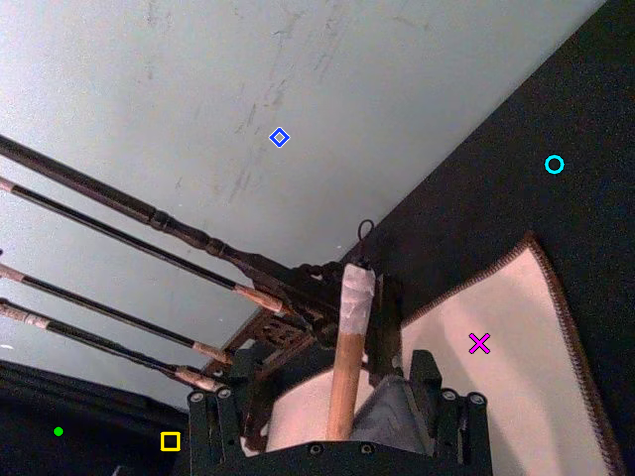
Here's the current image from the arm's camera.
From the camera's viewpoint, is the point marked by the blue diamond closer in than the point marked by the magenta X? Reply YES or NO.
NO

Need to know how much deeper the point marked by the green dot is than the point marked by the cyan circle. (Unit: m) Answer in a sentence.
Depth difference is 0.685 metres.

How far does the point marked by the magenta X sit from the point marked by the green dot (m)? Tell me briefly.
Estimated: 1.079 metres.

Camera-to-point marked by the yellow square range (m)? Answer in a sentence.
Its depth is about 1.008 metres.

